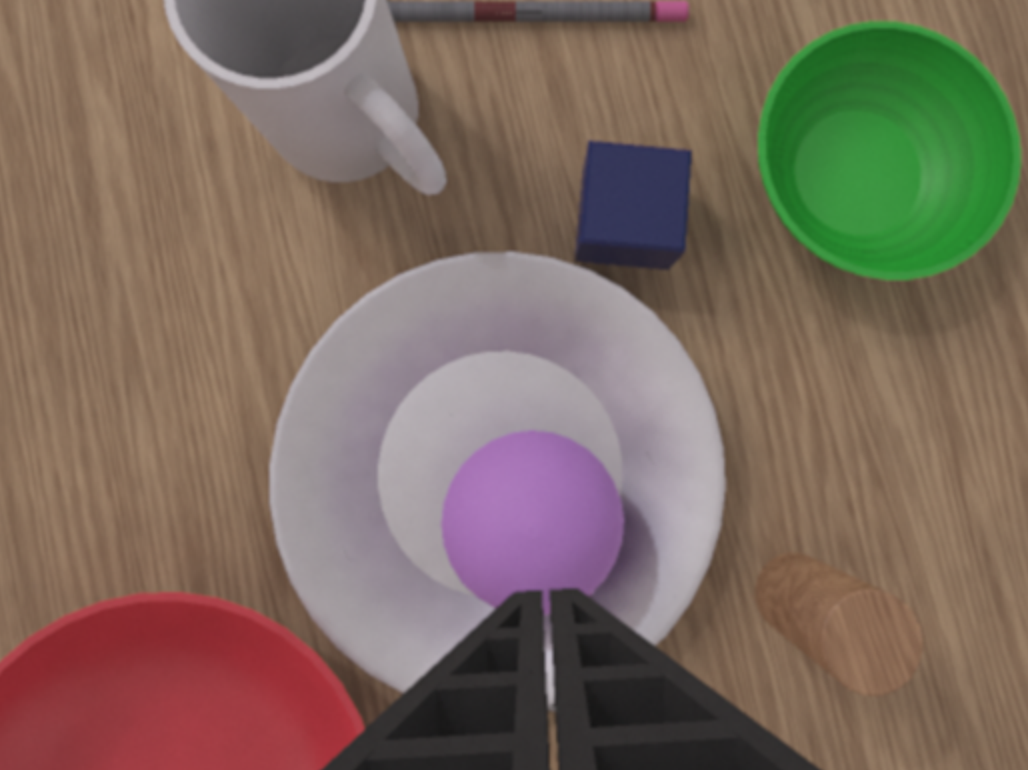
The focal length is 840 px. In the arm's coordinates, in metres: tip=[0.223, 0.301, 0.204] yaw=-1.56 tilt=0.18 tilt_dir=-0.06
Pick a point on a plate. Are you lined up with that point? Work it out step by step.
Plate: at (463, 391)
Spot straight below the gripper: (537, 527)
Error right in the picture: about -0.027 m
Error up in the picture: about 0.049 m
Picture right, in the arm's axes = (cos(yaw), sin(yaw)) = (cos(-1.56), sin(-1.56)) = (0.011, -1.000)
Picture up, in the arm's axes = (-sin(yaw), cos(yaw)) = (1.000, 0.011)
Move = error right * picture right + error up * picture up = -0.027 * (0.011, -1.000) + 0.049 * (1.000, 0.011) = (0.049, 0.028) m
Goal = tip + move = (0.223, 0.301) + (0.049, 0.028) = (0.272, 0.329) m
Distance to move = sqrt(0.049^2 + 0.028^2) = 0.056 m
Lined up (within 0.02 m)? 0.056 >= 0.02, so no
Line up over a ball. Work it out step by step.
Ball: at (531, 519)
Spot straight below the gripper: (537, 527)
Error right in the picture: about -0.001 m
Error up in the picture: about 0.003 m
Picture right, in the arm's axes = (cos(yaw), sin(yaw)) = (cos(-1.56), sin(-1.56)) = (0.011, -1.000)
Picture up, in the arm's axes = (-sin(yaw), cos(yaw)) = (1.000, 0.011)
Move = error right * picture right + error up * picture up = -0.001 * (0.011, -1.000) + 0.003 * (1.000, 0.011) = (0.003, 0.001) m
Goal = tip + move = (0.223, 0.301) + (0.003, 0.001) = (0.226, 0.302) m
Distance to move = sqrt(0.003^2 + 0.001^2) = 0.003 m
Lined up to begin with (within 0.02 m)? 0.003 < 0.02, so yes
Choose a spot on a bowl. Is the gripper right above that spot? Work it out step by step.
Bowl: at (145, 717)
Spot straight below the gripper: (537, 527)
Error right in the picture: about -0.156 m
Error up in the picture: about -0.073 m
Picture right, in the arm's axes = (cos(yaw), sin(yaw)) = (cos(-1.56), sin(-1.56)) = (0.011, -1.000)
Picture up, in the arm's axes = (-sin(yaw), cos(yaw)) = (1.000, 0.011)
Move = error right * picture right + error up * picture up = -0.156 * (0.011, -1.000) + (-0.073) * (1.000, 0.011) = (-0.075, 0.155) m
Goal = tip + move = (0.223, 0.301) + (-0.075, 0.155) = (0.148, 0.456) m
Distance to move = sqrt((-0.075)^2 + 0.155^2) = 0.172 m
Lined up (within 0.02 m)? 0.172 >= 0.02, so no
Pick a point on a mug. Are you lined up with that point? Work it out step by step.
Mug: at (291, 17)
Spot straight below the gripper: (537, 527)
Error right in the picture: about -0.089 m
Error up in the picture: about 0.200 m
Picture right, in the arm's axes = (cos(yaw), sin(yaw)) = (cos(-1.56), sin(-1.56)) = (0.011, -1.000)
Picture up, in the arm's axes = (-sin(yaw), cos(yaw)) = (1.000, 0.011)
Move = error right * picture right + error up * picture up = -0.089 * (0.011, -1.000) + 0.200 * (1.000, 0.011) = (0.199, 0.091) m
Goal = tip + move = (0.223, 0.301) + (0.199, 0.091) = (0.422, 0.392) m
Distance to move = sqrt(0.199^2 + 0.091^2) = 0.219 m
Lined up (within 0.02 m)? 0.219 >= 0.02, so no
